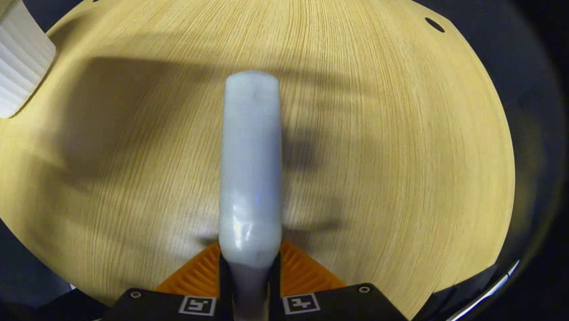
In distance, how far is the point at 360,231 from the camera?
0.525 feet

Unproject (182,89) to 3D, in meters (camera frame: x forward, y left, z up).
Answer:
(0.164, 0.089, 0.071)

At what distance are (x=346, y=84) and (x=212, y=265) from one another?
19.9cm

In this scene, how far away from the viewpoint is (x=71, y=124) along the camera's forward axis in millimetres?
137

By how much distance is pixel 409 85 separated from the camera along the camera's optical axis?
0.671 ft

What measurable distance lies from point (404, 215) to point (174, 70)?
26.3 centimetres

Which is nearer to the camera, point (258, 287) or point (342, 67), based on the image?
point (258, 287)

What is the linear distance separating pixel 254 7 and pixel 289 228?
284 mm

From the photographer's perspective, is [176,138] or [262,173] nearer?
[262,173]

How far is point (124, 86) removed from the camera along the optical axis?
15.6 centimetres

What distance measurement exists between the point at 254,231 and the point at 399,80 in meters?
0.228

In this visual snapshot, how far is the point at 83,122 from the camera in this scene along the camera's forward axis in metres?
0.140

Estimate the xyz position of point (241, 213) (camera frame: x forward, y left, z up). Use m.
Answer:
(0.106, 0.021, -0.031)

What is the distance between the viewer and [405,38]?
23.3cm

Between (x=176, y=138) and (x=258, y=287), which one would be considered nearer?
(x=258, y=287)

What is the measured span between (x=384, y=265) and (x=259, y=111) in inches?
7.19

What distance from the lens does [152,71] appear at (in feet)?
0.537

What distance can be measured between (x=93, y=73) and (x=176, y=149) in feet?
0.554

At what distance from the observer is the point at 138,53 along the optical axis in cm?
16.6

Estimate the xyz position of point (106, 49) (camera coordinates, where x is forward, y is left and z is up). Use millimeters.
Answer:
(162, 215, 159)

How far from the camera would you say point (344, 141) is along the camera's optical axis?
17.3 cm
